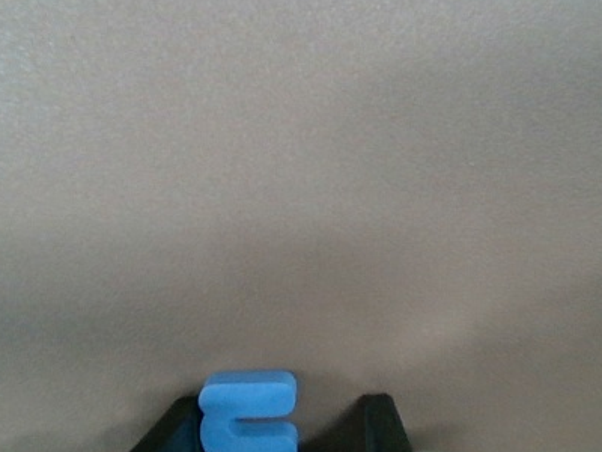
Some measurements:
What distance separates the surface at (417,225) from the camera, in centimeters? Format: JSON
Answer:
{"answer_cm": 14.5}
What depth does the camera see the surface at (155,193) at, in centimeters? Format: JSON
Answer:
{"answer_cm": 14.4}
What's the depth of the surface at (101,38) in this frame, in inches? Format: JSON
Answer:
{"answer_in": 5.4}
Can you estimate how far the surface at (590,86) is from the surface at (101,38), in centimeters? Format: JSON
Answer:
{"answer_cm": 11.7}
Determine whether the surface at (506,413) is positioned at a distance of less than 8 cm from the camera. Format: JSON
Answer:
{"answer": false}
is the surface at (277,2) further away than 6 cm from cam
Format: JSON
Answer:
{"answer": true}
